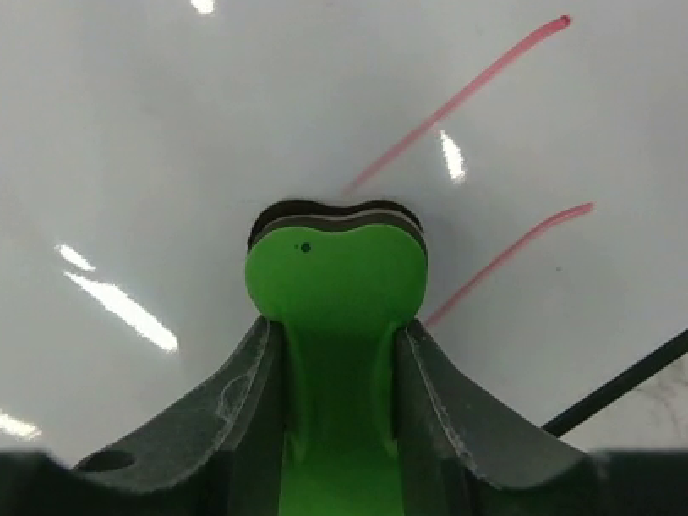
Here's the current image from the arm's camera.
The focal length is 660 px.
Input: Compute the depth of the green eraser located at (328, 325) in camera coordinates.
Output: Roughly 133 millimetres from the viewpoint.
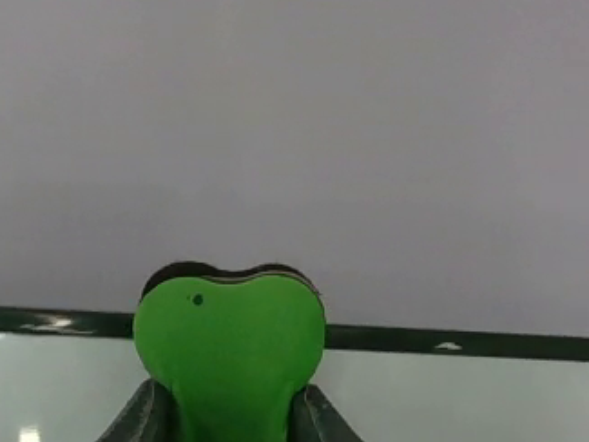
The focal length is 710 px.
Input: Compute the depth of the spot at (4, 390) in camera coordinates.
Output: Roughly 152 millimetres from the viewpoint.
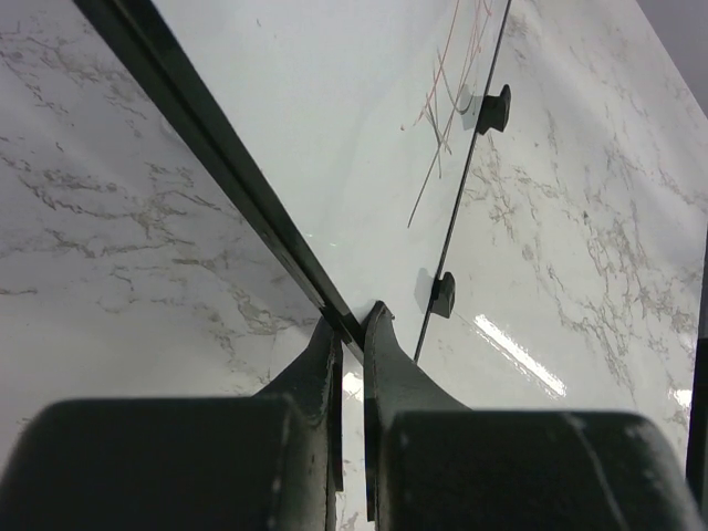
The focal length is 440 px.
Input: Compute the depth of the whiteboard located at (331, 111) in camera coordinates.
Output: Roughly 107 millimetres from the viewpoint.
